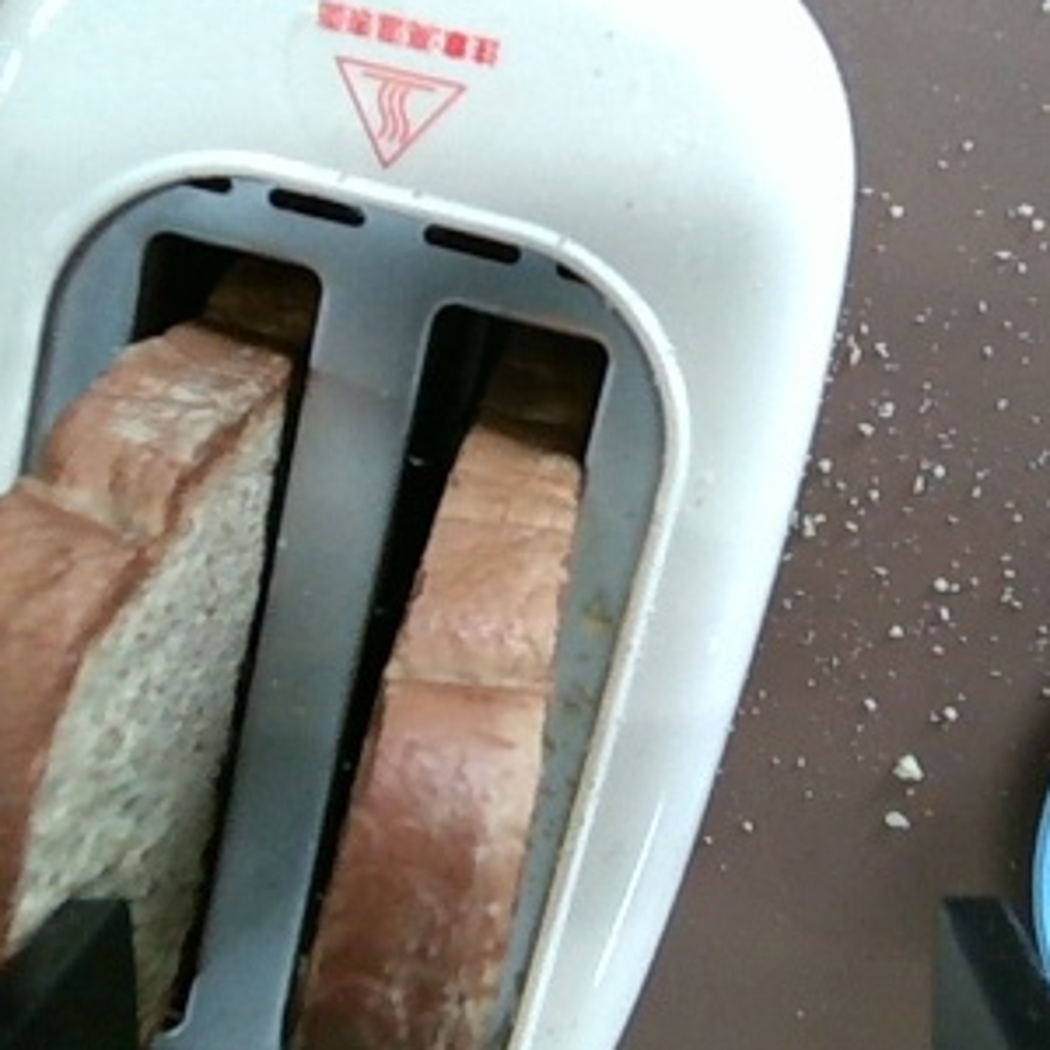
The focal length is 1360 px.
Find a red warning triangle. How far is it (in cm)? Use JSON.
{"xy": [397, 103], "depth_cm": 17.6}
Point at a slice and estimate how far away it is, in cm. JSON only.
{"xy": [40, 764], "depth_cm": 12.9}
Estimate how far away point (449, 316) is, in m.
0.192
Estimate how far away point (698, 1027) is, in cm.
39.7
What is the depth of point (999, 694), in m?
0.367
